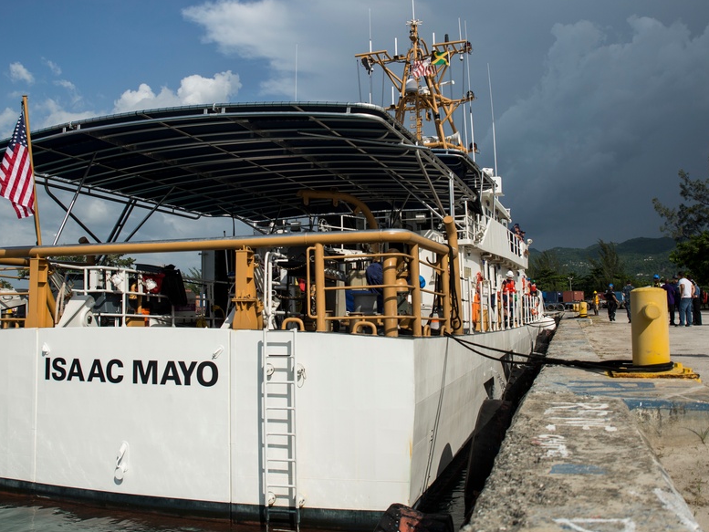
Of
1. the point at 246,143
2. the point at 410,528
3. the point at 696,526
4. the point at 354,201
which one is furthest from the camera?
the point at 354,201

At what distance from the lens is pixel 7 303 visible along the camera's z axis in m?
8.07

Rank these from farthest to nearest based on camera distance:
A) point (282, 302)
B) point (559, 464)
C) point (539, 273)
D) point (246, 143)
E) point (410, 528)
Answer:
point (539, 273), point (246, 143), point (282, 302), point (410, 528), point (559, 464)

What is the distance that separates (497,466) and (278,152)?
27.9 ft

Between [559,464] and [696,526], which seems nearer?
[696,526]

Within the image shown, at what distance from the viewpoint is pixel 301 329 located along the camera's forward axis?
5664mm

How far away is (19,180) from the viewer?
8053 mm

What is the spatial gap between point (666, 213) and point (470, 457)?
55698mm

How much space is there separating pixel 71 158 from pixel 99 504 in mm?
6278

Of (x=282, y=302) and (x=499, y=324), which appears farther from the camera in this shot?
(x=499, y=324)

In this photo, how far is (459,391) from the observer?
24.3 feet

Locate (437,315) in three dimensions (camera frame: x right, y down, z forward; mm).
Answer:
(1216, 720, 9136)

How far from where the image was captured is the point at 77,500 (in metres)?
6.05

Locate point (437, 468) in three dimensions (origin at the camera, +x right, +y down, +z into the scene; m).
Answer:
(0.84, 2.06, 6.36)

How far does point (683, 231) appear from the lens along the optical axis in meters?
53.5

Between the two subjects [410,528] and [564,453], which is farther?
[410,528]

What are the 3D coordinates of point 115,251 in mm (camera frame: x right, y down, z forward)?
(-2401, -148, 6272)

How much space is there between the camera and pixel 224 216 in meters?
15.6

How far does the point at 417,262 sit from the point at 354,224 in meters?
9.73

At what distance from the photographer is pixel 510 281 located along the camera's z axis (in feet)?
48.3

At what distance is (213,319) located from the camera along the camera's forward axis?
8.34 metres

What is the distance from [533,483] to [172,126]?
296 inches

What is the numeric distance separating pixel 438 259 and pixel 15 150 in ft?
18.3
